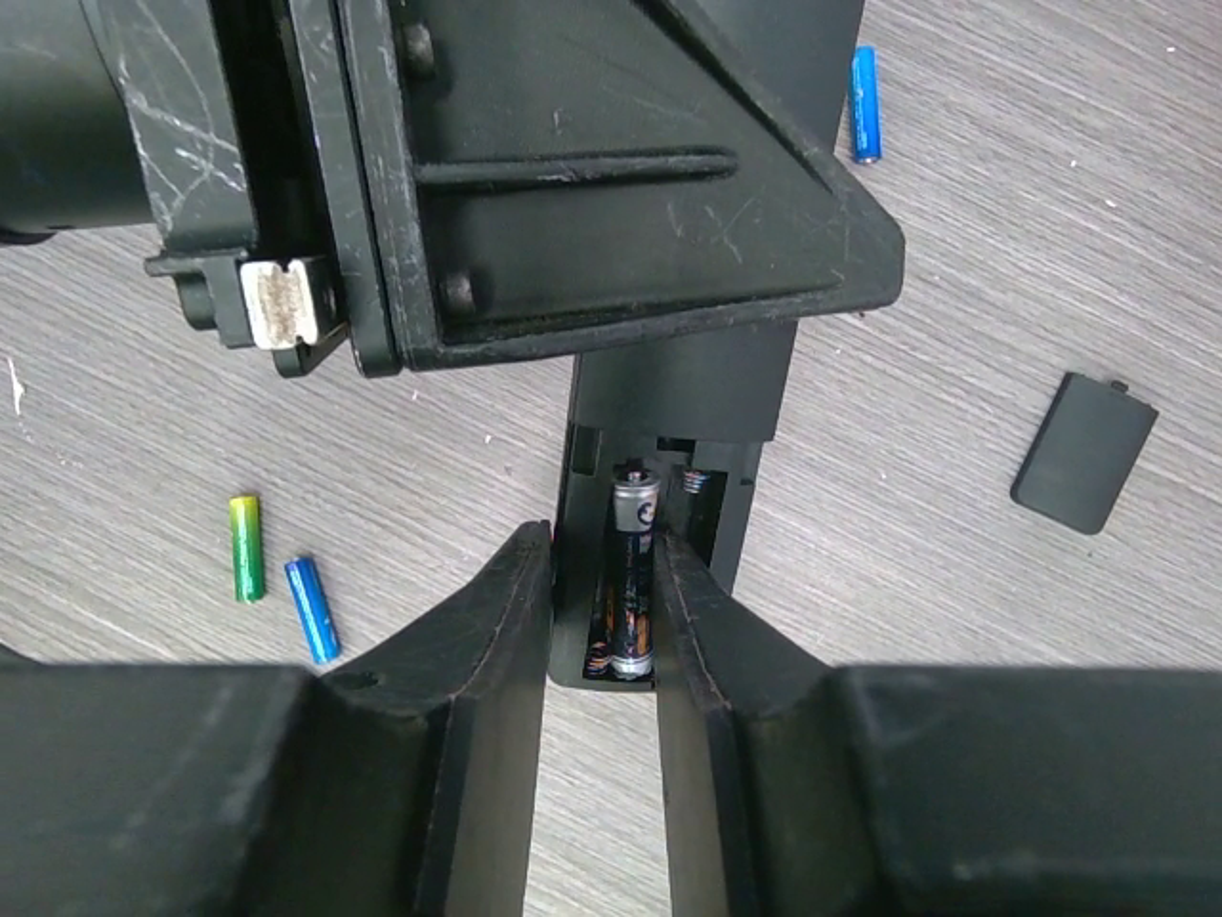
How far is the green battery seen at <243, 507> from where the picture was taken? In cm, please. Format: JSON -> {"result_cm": 29.9}
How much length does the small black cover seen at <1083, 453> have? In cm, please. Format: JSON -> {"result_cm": 5.8}
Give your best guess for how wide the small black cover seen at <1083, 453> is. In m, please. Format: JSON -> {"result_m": 0.038}
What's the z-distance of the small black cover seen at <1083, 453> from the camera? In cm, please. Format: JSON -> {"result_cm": 29.2}
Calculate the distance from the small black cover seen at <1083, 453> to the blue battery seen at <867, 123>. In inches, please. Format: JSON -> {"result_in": 6.1}
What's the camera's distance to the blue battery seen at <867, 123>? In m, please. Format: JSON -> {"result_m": 0.287}
